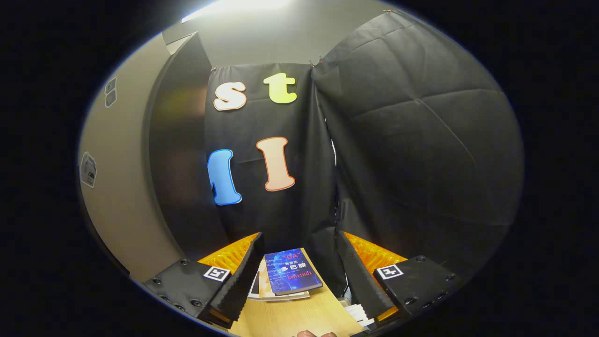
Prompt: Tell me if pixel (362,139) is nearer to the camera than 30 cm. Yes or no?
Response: no

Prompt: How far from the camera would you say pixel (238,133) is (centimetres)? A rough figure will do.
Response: 71 cm

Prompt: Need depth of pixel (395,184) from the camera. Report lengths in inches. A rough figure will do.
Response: 17 in

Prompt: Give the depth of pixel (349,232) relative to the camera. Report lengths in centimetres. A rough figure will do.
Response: 75 cm

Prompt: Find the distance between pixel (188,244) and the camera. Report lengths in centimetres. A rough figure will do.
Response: 23 cm

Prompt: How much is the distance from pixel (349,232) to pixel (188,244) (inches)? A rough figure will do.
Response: 30 in

